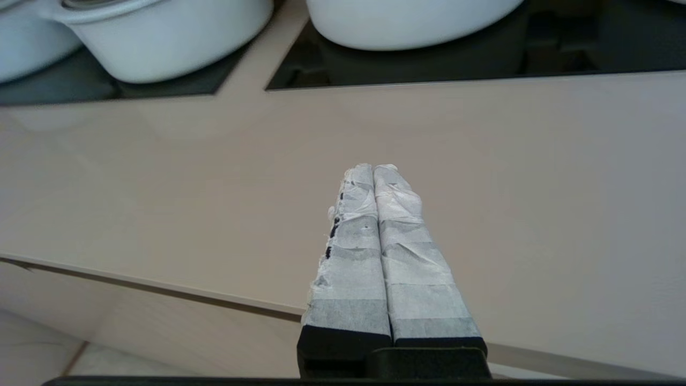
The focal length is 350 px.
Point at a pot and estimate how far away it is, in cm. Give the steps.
Pixel: (365, 24)
Endpoints: (314, 25), (488, 25)
Span in the image = 488 − 314 = 174 px
Actual span ≈ 22.7 cm
Depth = focal length × actual span / span in the image = 350 × 22.7 / 174 = 45.7 cm
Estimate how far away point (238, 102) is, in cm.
47.2
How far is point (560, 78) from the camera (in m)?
0.350
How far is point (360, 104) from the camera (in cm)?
40.3
